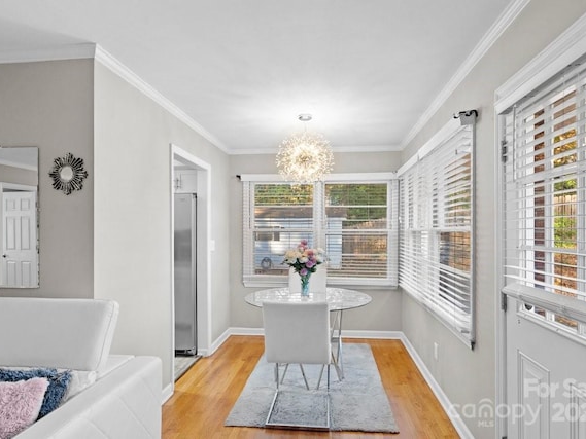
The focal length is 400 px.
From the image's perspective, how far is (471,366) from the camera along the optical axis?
252cm

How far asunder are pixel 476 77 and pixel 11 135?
289 centimetres

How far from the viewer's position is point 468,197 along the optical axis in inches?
103

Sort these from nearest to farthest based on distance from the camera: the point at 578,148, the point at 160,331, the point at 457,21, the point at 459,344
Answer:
1. the point at 578,148
2. the point at 457,21
3. the point at 459,344
4. the point at 160,331

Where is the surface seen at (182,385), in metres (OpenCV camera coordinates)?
(-0.99, 1.50, 3.65)

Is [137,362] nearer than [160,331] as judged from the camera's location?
Yes

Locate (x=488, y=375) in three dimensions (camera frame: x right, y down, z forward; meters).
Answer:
(1.09, 0.88, 2.23)

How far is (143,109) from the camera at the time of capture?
9.98 feet

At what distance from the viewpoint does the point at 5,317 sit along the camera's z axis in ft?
7.19

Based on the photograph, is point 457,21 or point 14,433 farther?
point 457,21

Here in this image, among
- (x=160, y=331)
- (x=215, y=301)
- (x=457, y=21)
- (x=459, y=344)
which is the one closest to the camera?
(x=457, y=21)

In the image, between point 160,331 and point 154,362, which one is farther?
point 160,331

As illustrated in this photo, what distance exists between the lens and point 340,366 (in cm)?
389

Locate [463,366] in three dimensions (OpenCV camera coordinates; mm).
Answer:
(1145, 985, 2668)

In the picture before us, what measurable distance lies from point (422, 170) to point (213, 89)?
81.6 inches

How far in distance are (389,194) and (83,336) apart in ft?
12.9

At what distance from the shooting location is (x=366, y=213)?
5209 millimetres

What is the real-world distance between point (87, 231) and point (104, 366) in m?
0.80

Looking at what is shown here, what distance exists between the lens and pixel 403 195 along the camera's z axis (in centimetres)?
487

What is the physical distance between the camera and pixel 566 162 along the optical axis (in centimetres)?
155

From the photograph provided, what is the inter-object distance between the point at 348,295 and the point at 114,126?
248 cm

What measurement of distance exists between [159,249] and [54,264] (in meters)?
0.90

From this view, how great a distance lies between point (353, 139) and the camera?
4.76 meters
